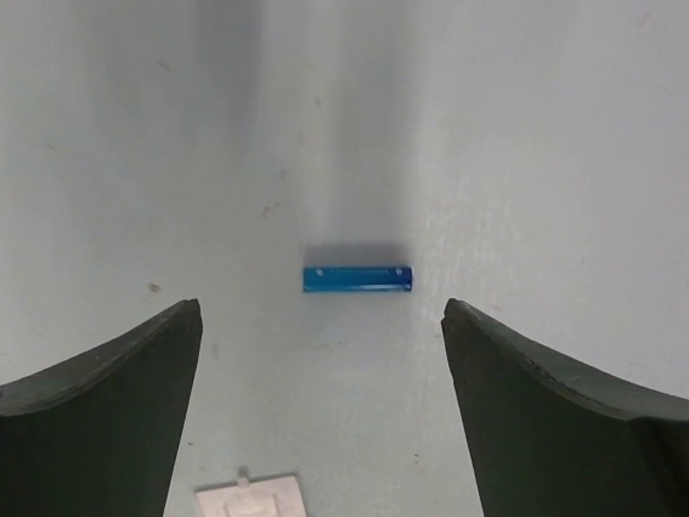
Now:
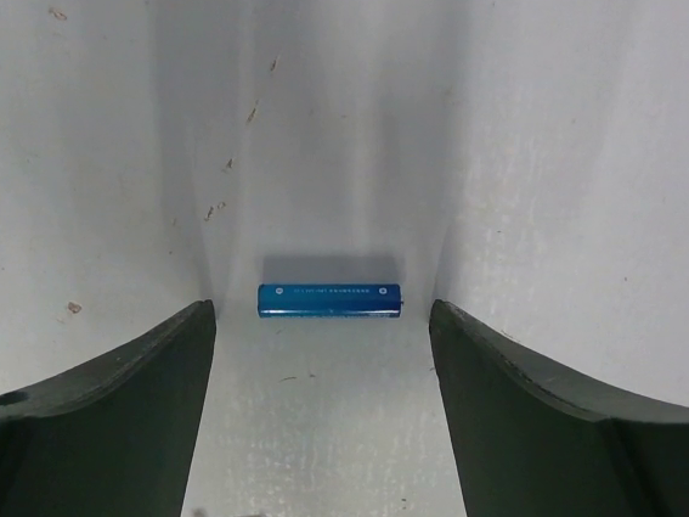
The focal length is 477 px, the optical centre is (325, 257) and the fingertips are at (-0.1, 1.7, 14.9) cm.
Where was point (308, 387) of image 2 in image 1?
[337, 354]
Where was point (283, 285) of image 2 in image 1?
[322, 267]
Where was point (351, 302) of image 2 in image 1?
[374, 281]
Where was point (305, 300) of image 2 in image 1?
[339, 279]
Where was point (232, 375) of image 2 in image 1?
[277, 343]
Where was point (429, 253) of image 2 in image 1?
[433, 241]
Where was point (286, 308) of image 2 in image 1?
[324, 285]
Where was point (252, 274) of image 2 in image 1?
[296, 258]
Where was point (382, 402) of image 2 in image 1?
[397, 366]
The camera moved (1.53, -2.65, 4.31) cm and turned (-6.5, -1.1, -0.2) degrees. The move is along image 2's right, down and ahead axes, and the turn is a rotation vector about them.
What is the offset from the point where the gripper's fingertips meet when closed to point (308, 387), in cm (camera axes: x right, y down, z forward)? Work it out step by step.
Same point in image 1: (337, 354)
Lens distortion: small
With the camera's turn undone = (337, 354) rotated by (6.5, 1.1, 0.2) degrees = (346, 299)
Disparity in y = 299 − 387 = -88 px
Pixels from centre = 299 − 257 = 42 px
Depth = (focal length × move down − pixels from centre × move ahead) ÷ disparity = (477 × (-2.65) − 42 × 4.31) ÷ (-88) = (-1264.05 − 181.02) ÷ (-88) = -1445.07 ÷ (-88) = 16.4 cm
Right of the camera = (x − centre x) × depth ÷ focal length = (308 − 325) × 16.4 ÷ 477 = -0.6 cm
Down from the camera = (y − centre y) × depth ÷ focal length = (387 − 257) × 16.4 ÷ 477 = 4.5 cm
Offset = (right, down, depth) − fingertips = (-0.6, 4.5, 16.4) − (-0.1, 1.7, 14.9) = (-0.5, 2.8, 1.5) cm
Between the fingers? no
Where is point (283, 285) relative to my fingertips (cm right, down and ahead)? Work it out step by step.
Same point in image 1: (322, 267)
Lens distortion: small
With the camera's turn undone = (322, 267) rotated by (6.5, 1.1, 0.2) degrees = (331, 213)
Disparity in y = 213 − 285 = -72 px
Pixels from centre = 213 − 257 = -44 px
Depth = (focal length × move down − pixels from centre × move ahead) ÷ disparity = (477 × (-2.65) − (-44) × 4.31) ÷ (-72) = (-1264.05 − (-189.64)) ÷ (-72) = -1074.41 ÷ (-72) = 14.9 cm
Right of the camera = (x − centre x) × depth ÷ focal length = (283 − 325) × 14.9 ÷ 477 = -1.3 cm
Down from the camera = (y − centre y) × depth ÷ focal length = (285 − 257) × 14.9 ÷ 477 = 0.9 cm
Offset = (right, down, depth) − fingertips = (-1.3, 0.9, 14.9) − (-0.1, 1.7, 14.9) = (-1.2, -0.8, 0.0) cm
Between the fingers? maybe
